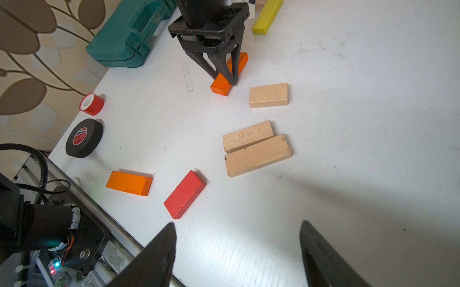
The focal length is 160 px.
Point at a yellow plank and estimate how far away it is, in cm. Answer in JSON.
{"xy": [259, 31], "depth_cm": 32.7}
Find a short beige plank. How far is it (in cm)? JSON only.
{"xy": [269, 151], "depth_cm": 22.0}
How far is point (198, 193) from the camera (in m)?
0.24
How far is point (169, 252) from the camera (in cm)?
8.7
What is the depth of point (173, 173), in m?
0.28
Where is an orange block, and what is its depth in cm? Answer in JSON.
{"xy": [131, 183], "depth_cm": 28.4}
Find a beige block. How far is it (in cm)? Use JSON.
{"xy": [266, 96], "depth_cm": 25.6}
